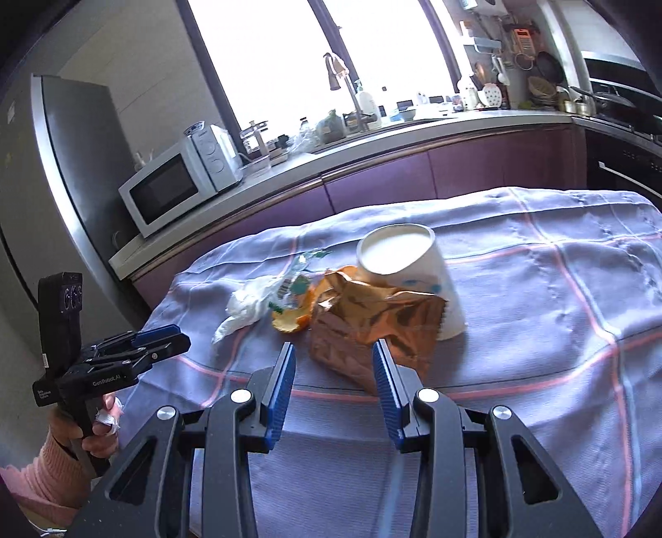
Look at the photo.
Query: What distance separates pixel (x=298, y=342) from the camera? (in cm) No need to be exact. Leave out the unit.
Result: 23
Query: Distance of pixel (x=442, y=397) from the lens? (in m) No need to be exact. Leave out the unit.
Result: 0.07
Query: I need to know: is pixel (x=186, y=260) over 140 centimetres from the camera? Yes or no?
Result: No.
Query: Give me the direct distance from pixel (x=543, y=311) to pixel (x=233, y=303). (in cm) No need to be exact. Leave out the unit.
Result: 30
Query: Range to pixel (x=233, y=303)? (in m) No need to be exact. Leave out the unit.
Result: 0.26
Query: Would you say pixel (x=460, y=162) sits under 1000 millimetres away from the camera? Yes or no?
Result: Yes.
